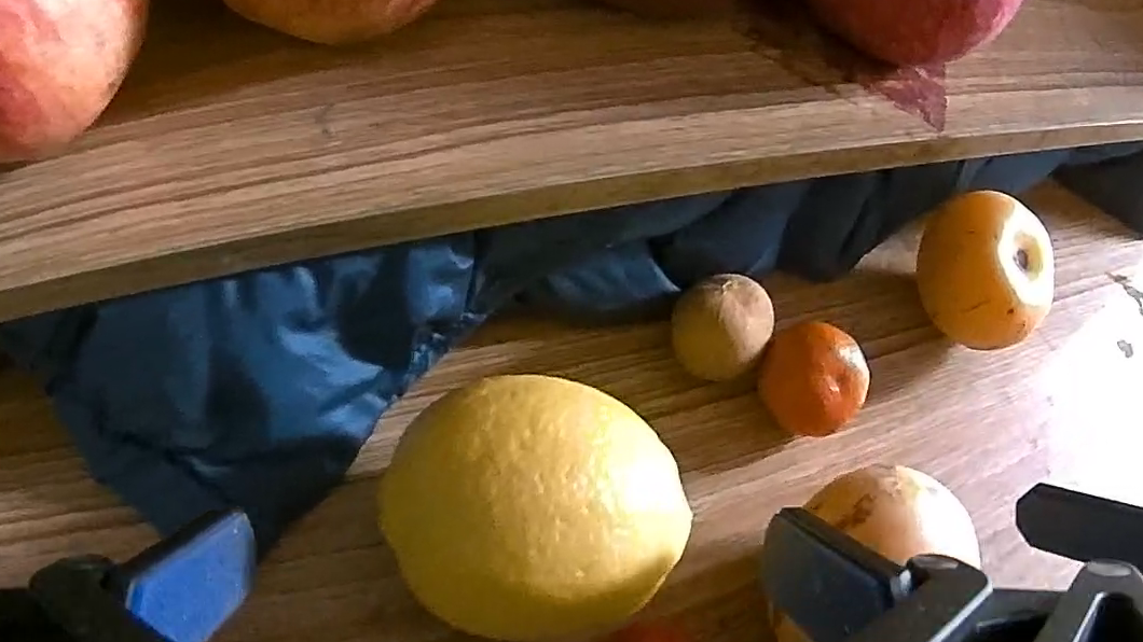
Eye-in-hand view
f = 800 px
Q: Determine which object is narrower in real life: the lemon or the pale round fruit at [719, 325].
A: The pale round fruit
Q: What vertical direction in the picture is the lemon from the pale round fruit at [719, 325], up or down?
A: Down
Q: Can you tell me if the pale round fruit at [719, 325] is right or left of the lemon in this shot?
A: Right
